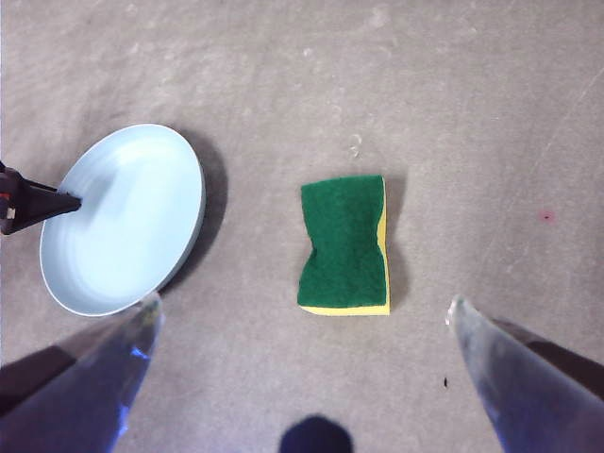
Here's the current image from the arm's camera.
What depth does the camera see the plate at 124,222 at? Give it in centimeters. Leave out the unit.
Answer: 43.9
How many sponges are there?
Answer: There is one sponge.
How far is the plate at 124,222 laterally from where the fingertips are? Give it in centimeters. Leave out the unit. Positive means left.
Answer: 19.0
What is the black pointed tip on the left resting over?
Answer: The black pointed tip is over the edge of the pale blue dish.
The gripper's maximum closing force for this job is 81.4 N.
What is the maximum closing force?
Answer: The maximum closing force is 81.4 N.
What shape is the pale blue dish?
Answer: The pale blue dish looks oval.
